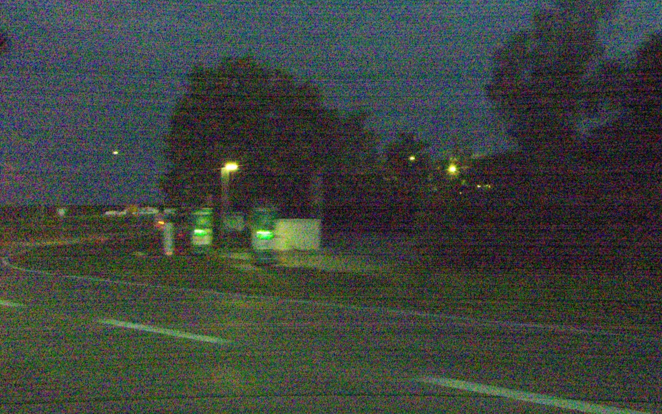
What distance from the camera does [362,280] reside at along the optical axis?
521 inches

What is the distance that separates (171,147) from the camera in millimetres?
35483

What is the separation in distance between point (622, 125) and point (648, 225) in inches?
623

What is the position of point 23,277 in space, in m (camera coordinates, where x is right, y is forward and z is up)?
(-9.53, 14.94, -2.11)

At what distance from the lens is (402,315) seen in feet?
27.4

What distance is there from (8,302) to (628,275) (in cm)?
1264

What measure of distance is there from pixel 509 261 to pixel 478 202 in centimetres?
197

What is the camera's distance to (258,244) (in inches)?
659

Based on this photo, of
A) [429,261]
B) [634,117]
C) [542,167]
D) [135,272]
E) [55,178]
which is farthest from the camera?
[55,178]

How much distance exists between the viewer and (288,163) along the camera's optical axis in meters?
31.1

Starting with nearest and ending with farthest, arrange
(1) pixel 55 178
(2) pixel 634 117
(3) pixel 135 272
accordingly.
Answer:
1. (3) pixel 135 272
2. (2) pixel 634 117
3. (1) pixel 55 178

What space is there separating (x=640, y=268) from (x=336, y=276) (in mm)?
7700

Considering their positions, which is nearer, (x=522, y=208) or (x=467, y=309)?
(x=467, y=309)

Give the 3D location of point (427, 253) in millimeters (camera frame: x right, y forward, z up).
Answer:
(2836, 13621, -1322)

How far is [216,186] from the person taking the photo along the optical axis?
35629mm

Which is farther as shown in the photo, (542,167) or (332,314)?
(542,167)

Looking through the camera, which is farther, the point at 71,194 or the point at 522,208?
the point at 71,194

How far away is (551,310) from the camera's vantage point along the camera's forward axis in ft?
29.7

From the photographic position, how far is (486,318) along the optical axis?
8046mm

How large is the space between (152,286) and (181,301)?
10.3 feet

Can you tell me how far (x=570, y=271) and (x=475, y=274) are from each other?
2280 mm

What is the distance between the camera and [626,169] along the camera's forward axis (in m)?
20.9

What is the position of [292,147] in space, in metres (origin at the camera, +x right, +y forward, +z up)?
(-2.45, 30.12, 3.58)
